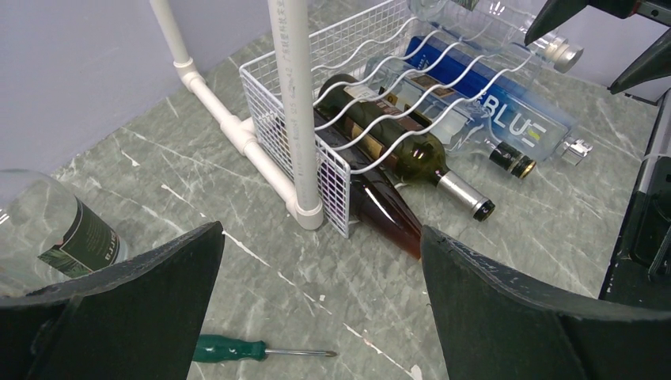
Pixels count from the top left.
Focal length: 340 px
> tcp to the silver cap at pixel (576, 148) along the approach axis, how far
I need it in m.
0.249 m.
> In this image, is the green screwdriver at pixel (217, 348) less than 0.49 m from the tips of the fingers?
Yes.
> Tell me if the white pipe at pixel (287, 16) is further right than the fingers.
No.
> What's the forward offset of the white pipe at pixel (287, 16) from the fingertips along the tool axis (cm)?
14.4 cm.
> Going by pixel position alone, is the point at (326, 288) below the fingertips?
Yes.
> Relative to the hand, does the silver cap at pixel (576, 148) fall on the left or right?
Right.
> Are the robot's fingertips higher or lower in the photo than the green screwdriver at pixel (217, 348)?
Higher.
